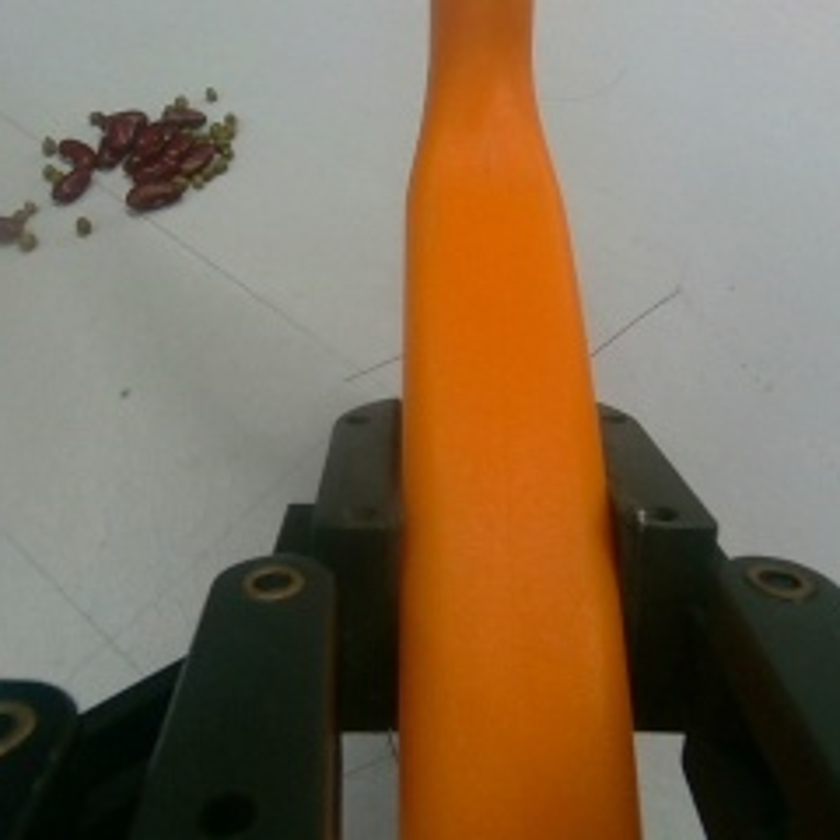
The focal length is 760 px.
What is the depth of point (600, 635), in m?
0.075
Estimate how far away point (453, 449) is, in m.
0.086
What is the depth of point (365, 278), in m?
0.230
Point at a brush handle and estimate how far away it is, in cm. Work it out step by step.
Position in the image: (495, 316)
Edges: (401, 424), (600, 417)
Span in pixels = sqrt((600 - 401)**2 + (424 - 417)**2) = 199 px
Actual span ~ 2.3 cm
Distance from the camera = focal length * actual span / span in pixels = 760 * 2.3 / 199 = 8.8 cm
